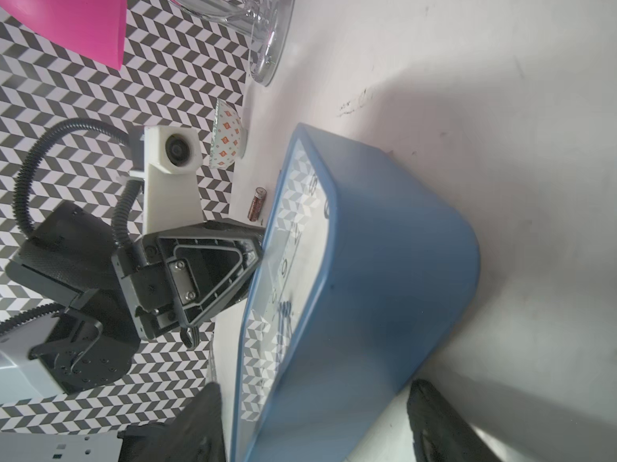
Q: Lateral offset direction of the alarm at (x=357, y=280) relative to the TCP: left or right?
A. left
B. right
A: B. right
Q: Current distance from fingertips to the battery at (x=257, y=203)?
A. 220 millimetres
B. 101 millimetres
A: A. 220 millimetres
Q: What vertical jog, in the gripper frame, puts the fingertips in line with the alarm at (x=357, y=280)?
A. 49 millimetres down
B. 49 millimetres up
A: B. 49 millimetres up
